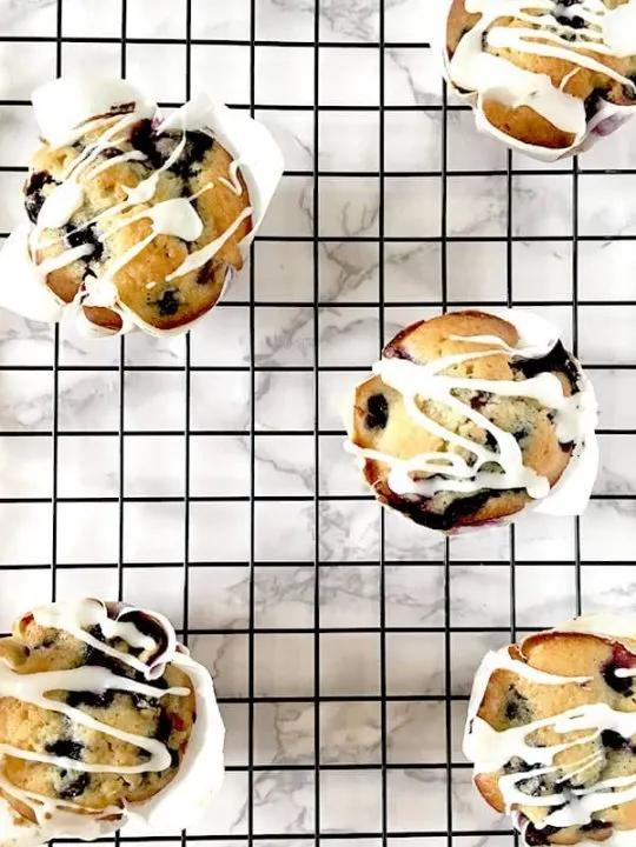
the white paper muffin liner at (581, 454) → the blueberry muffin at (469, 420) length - 3.9 cm
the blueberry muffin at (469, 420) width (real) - 7.1 cm
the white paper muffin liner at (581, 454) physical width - 7.4 cm
